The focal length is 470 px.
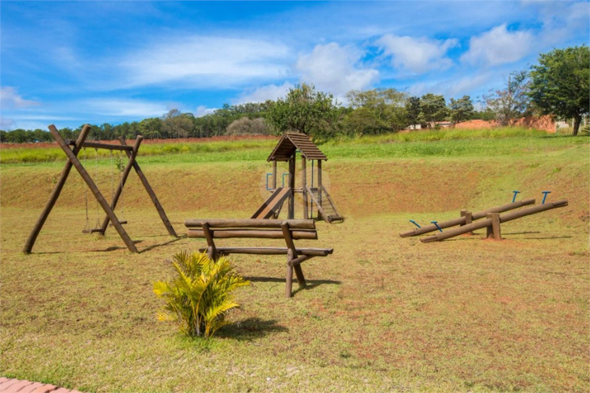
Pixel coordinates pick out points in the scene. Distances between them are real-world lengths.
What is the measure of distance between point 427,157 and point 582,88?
61.7ft

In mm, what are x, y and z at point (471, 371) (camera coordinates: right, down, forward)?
(1712, 1698, 4598)

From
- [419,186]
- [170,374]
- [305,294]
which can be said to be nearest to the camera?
[170,374]

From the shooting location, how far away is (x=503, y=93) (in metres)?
60.4

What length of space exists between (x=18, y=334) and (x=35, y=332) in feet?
0.58

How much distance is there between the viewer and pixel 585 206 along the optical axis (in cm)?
1528

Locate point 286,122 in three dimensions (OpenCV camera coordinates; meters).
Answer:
(-0.84, -6.96, 44.78)

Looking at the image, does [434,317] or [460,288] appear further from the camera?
[460,288]

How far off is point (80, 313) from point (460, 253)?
782 cm

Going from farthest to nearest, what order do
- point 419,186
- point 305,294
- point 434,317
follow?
point 419,186 → point 305,294 → point 434,317

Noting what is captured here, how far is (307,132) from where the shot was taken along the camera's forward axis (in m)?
45.4

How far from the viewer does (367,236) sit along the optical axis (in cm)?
1360

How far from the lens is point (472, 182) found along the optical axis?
2181 centimetres

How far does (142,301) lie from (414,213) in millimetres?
14730

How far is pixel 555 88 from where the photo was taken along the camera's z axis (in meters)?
37.5

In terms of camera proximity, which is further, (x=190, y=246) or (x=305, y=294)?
(x=190, y=246)

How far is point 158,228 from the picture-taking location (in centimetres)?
1590

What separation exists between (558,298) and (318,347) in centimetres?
407

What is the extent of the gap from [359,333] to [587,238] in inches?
373

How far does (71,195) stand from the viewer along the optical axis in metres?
25.3

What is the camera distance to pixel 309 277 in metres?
8.59

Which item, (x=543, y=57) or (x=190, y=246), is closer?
(x=190, y=246)

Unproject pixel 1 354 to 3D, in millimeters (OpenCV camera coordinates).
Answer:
(-3158, 1692, 5102)
